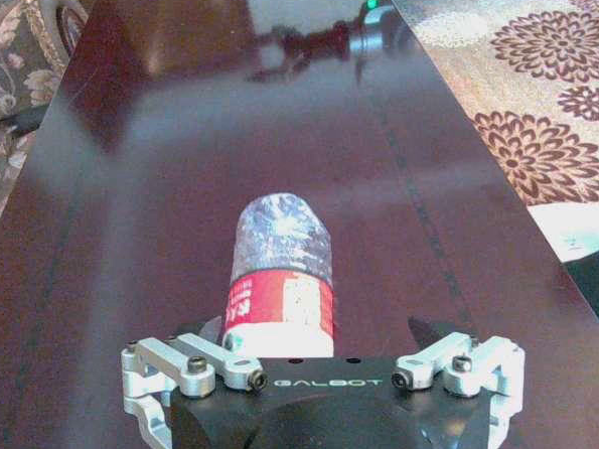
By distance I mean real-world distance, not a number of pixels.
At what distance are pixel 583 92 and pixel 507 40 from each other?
1.348 ft

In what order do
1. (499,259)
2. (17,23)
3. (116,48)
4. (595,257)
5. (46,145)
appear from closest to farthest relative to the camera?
(499,259) < (46,145) < (116,48) < (595,257) < (17,23)

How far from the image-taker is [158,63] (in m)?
0.509

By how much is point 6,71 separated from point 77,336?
1125mm

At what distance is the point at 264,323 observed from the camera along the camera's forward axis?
204mm

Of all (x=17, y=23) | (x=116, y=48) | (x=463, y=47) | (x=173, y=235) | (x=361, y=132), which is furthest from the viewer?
(x=463, y=47)

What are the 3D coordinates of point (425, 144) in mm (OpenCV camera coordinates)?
(113, -72, 358)

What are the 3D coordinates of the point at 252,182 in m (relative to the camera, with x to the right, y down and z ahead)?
(-0.043, -0.037, 0.357)

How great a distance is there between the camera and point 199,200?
35.1 cm

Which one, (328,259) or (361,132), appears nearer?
(328,259)

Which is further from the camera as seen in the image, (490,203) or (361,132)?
(361,132)

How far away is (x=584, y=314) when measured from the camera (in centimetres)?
24.2

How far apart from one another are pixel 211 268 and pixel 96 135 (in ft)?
0.792

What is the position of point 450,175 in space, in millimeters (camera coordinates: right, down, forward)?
(125, -40, 331)

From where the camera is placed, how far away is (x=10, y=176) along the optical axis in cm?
102.6

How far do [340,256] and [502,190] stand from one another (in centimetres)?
13.7

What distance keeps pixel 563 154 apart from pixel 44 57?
1559mm

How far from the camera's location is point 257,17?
556mm

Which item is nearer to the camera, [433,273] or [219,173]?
[433,273]

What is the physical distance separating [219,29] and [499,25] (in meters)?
1.662

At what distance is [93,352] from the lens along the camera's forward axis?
0.903 ft

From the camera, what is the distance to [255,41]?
0.514m

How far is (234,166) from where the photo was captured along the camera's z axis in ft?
1.225
